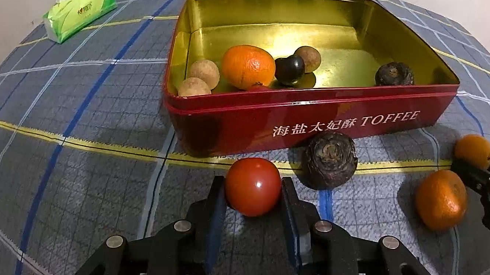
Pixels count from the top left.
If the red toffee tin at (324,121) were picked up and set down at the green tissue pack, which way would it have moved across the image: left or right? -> left
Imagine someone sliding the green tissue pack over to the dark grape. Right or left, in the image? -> right
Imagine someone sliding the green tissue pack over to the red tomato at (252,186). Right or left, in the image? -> right
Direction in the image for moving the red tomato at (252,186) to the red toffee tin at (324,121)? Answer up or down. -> up
